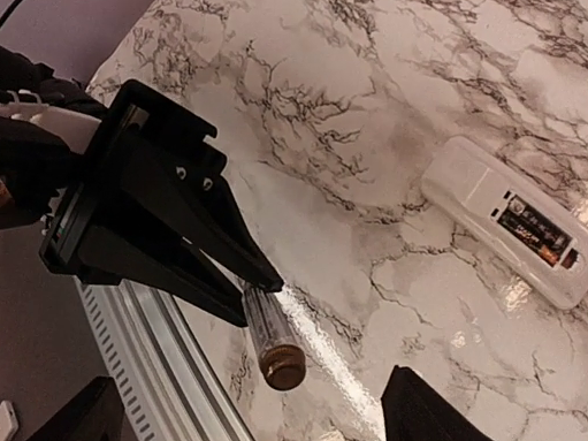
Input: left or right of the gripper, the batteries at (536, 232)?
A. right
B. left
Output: A.
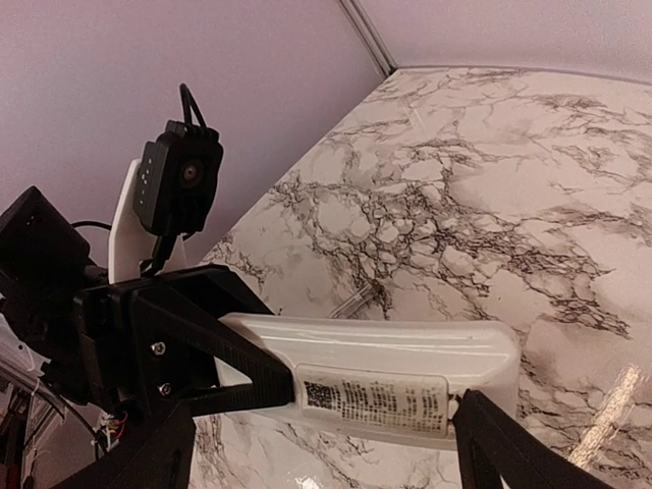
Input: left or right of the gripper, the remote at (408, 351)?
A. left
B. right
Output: B.
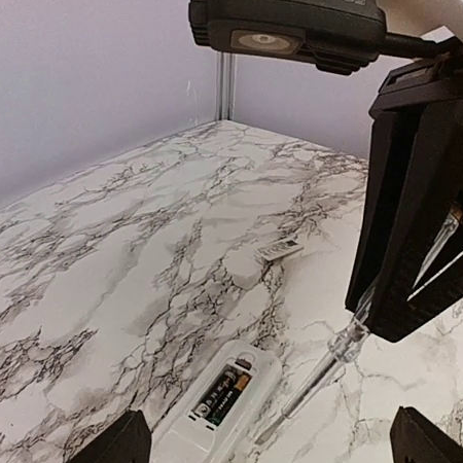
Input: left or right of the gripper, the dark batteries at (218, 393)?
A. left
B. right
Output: A.
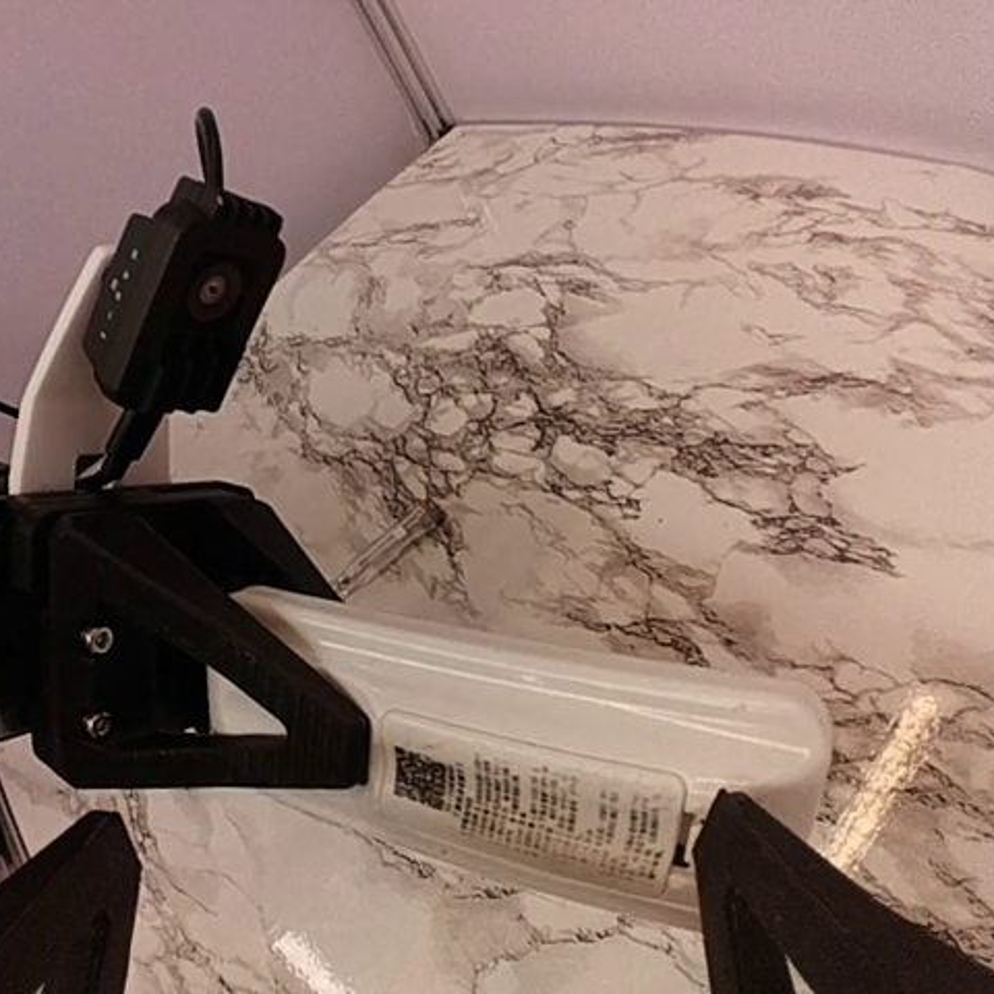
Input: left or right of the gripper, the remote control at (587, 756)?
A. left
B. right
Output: B.
